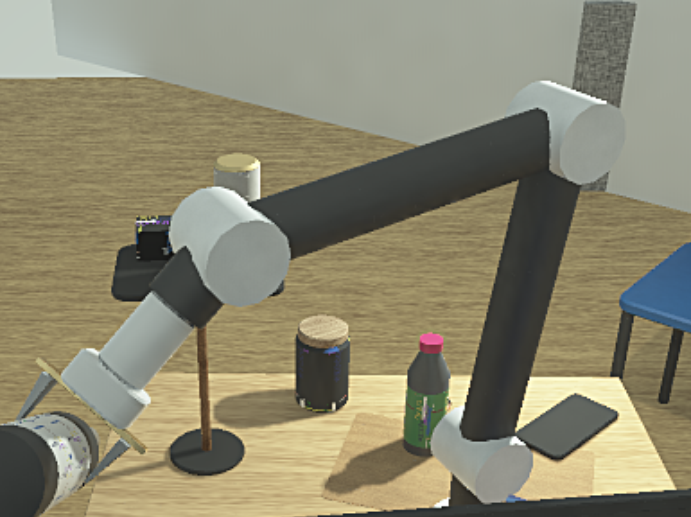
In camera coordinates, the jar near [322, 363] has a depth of 1.36 meters.
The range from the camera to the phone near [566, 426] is 1.38 meters.
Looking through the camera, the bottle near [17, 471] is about 0.68 meters away.
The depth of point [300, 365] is 1.38 meters.
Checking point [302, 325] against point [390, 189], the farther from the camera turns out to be point [302, 325].
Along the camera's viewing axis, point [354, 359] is 2.88 meters out.
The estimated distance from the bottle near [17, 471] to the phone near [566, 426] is 0.88 meters.
